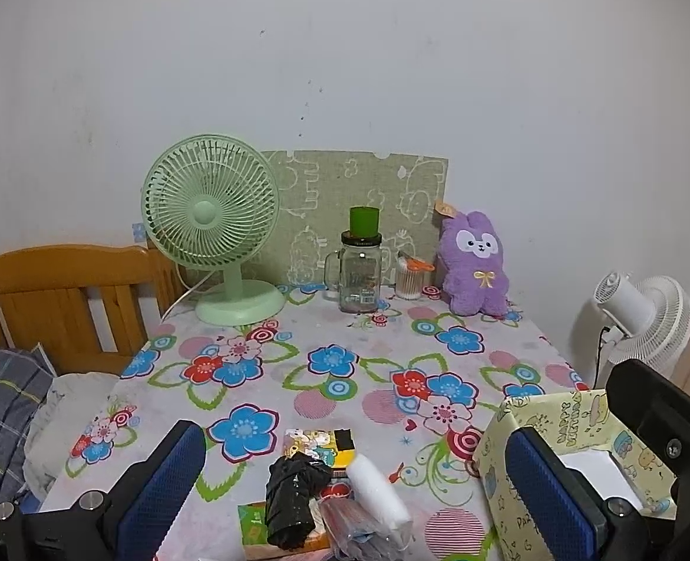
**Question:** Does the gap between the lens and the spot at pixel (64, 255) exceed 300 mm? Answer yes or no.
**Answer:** yes

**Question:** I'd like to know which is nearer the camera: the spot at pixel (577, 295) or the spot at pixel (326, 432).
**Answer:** spot at pixel (326, 432)

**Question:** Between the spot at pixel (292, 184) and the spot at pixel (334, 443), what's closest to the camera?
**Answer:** spot at pixel (334, 443)

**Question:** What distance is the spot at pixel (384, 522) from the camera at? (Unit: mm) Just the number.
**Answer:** 205

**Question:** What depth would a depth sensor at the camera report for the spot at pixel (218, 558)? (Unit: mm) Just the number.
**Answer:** 230

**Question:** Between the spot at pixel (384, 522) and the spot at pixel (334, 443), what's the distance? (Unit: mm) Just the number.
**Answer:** 145

